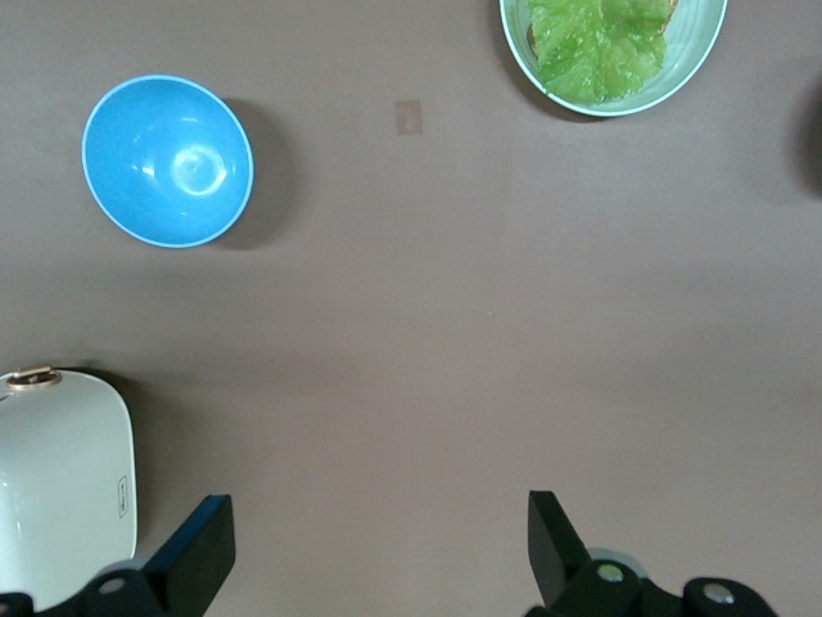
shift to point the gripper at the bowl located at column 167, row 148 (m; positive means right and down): -0.21, -0.18
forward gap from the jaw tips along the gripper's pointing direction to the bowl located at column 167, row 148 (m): 0.29
